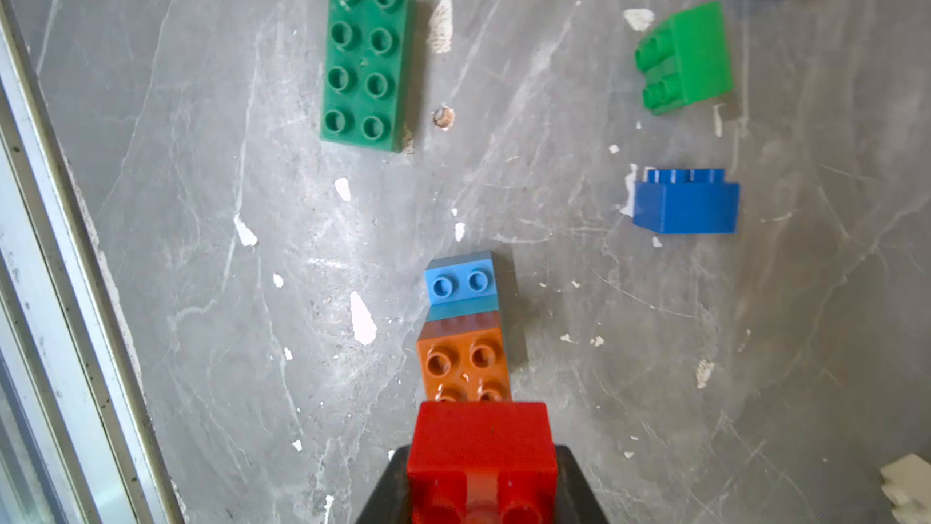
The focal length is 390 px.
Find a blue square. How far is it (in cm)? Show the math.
Pixel: (685, 199)
Edge pixels: (685, 169), (685, 234)
Apparent size = 234 - 169 = 65 px
Physical size ≈ 2.6 cm
Depth = focal length * physical size / apparent size = 390 * 2.6 / 65 = 15.6 cm
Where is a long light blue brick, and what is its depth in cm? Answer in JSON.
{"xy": [461, 283], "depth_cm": 17.6}
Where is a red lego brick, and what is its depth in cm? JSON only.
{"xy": [481, 475], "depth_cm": 7.8}
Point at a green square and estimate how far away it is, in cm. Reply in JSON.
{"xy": [683, 59], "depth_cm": 15.1}
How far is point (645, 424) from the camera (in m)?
0.212
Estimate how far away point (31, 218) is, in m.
0.195
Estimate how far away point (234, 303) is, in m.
0.203
